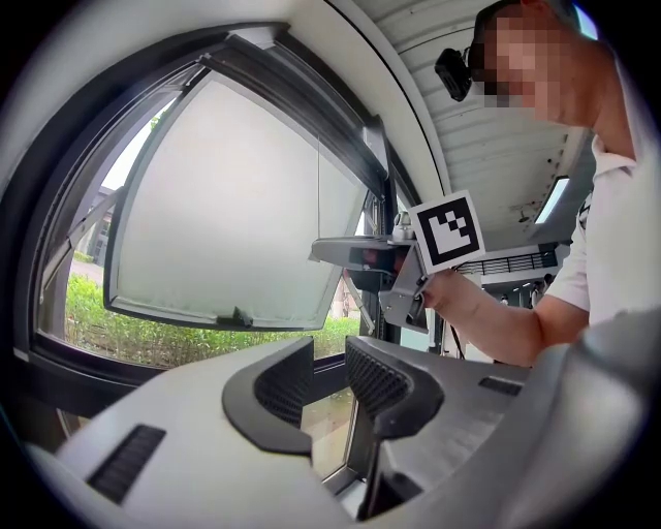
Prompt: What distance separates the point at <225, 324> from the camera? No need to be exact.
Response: approximately 42 centimetres

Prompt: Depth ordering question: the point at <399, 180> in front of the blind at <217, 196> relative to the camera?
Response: no

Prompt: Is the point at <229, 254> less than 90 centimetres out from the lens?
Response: yes

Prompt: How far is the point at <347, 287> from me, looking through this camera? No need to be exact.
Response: approximately 69 centimetres

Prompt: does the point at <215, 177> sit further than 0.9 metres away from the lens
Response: no

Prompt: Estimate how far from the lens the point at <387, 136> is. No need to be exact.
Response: approximately 107 centimetres

